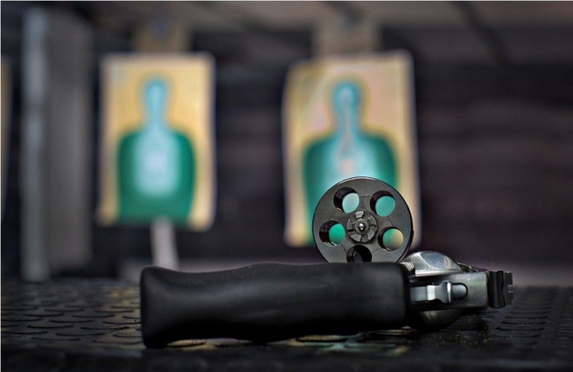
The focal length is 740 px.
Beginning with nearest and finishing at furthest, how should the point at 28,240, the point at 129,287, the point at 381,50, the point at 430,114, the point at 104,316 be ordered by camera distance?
the point at 104,316
the point at 129,287
the point at 28,240
the point at 381,50
the point at 430,114

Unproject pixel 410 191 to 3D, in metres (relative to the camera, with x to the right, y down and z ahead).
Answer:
(0.58, 0.02, 3.47)

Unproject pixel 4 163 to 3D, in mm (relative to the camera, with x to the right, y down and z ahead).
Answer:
(-1360, -111, 3557)

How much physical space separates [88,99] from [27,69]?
0.35 metres

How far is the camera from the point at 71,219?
131 inches

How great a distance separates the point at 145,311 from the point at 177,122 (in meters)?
3.22

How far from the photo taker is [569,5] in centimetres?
353

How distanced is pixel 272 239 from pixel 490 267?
1357 mm

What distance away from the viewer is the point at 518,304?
670 millimetres

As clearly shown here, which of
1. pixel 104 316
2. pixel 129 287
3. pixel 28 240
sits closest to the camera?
pixel 104 316

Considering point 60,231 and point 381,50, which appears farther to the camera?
point 381,50

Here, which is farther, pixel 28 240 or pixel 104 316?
pixel 28 240

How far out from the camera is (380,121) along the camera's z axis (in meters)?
3.50

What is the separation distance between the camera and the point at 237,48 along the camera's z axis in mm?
4508

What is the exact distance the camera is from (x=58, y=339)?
45 cm

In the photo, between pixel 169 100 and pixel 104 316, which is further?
pixel 169 100

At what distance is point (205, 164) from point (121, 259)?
1403 mm

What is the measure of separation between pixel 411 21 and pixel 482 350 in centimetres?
374

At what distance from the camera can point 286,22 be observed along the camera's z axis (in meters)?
3.90

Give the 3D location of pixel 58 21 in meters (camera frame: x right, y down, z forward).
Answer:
(-1.02, -0.73, 3.29)

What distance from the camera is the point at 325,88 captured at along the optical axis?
3.60m

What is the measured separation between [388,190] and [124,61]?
3.29 meters

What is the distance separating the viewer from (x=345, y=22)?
3729 millimetres
